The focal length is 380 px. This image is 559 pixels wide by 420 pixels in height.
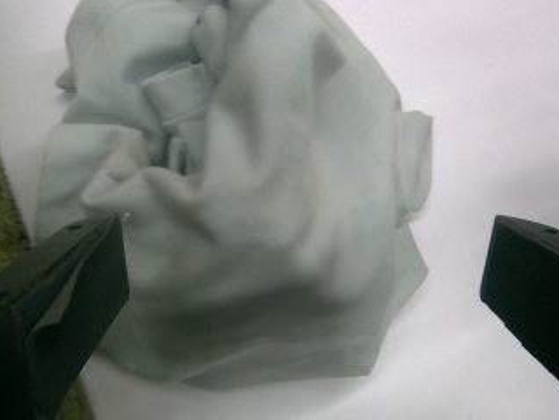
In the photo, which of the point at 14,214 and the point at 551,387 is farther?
the point at 551,387

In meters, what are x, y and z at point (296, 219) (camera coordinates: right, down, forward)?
(0.004, 0.003, 0.101)

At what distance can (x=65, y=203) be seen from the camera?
15.9cm

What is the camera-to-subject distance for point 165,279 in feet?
0.36

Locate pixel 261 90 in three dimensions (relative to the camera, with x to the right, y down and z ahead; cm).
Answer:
(-0.5, -3.2, 10.1)

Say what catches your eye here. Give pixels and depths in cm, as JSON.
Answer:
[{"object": "cloth", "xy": [247, 202], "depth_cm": 9.4}]

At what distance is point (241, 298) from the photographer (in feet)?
0.36

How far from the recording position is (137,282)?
4.55 inches

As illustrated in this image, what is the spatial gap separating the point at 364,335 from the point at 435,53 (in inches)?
8.95

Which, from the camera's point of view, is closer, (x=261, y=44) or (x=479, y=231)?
(x=261, y=44)

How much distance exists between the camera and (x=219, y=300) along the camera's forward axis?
11.1cm

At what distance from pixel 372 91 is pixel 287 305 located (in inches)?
4.52

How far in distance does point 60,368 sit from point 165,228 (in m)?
0.05

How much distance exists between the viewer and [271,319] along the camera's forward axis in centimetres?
12.1

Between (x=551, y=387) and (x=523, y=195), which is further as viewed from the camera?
(x=523, y=195)

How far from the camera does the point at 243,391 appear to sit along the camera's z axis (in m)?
0.19

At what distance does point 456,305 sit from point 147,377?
17.9 centimetres

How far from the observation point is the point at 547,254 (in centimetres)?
7.1
